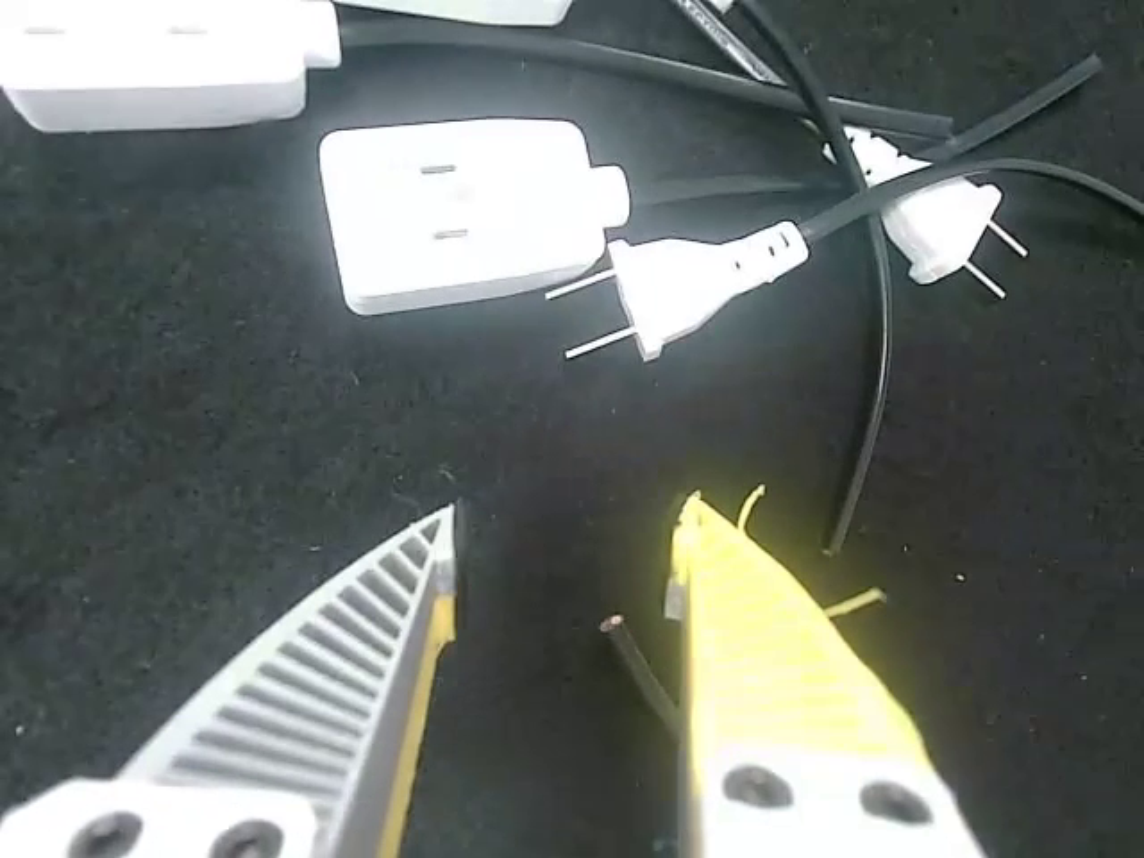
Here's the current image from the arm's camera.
Lengthwise, the white outlet socket located at [454, 213] comes in at around 2 inches.
Taking depth into account, the white two-prong plug located at [689, 288] and the white outlet socket located at [454, 213] are 2 inches apart.
